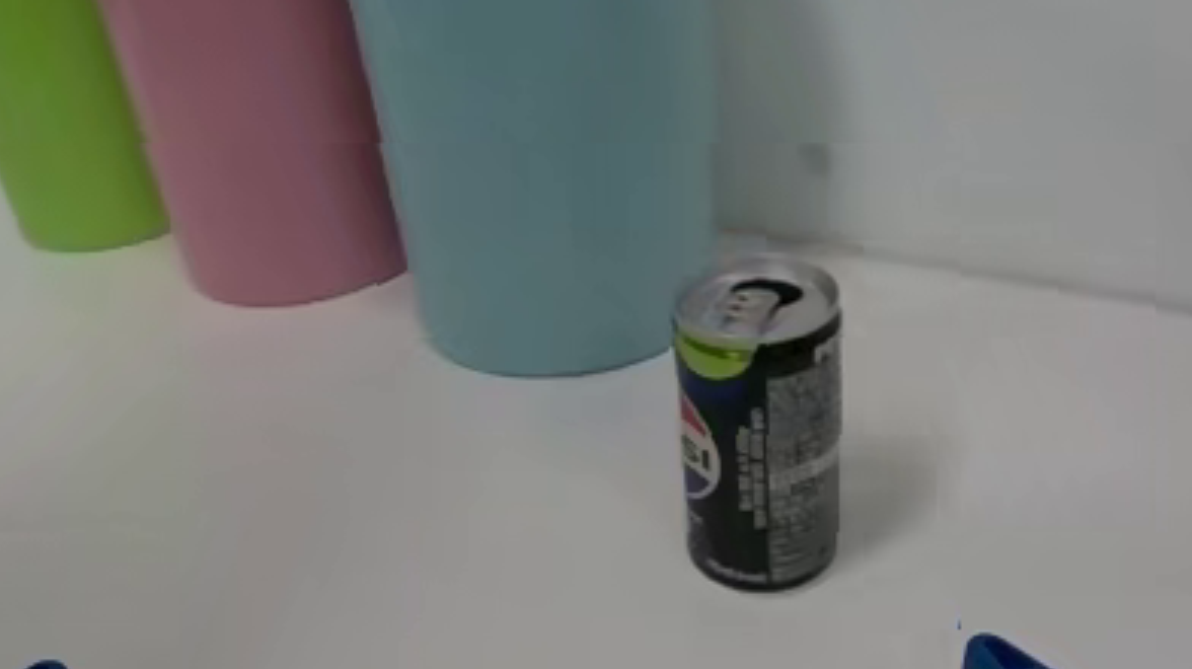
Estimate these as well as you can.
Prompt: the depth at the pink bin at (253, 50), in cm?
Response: I'd estimate 55.1 cm.

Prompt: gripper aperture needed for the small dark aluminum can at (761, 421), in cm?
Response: Around 5.0 cm across.

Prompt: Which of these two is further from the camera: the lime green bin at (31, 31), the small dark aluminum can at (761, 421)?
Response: That's the lime green bin.

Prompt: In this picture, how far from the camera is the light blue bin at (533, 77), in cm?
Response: The camera is 46.1 cm from the light blue bin at (533, 77).

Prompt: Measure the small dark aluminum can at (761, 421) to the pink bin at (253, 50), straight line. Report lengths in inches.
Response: Straight line: 12.3 in.

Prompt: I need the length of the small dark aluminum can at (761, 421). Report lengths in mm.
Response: Around 112 mm long.

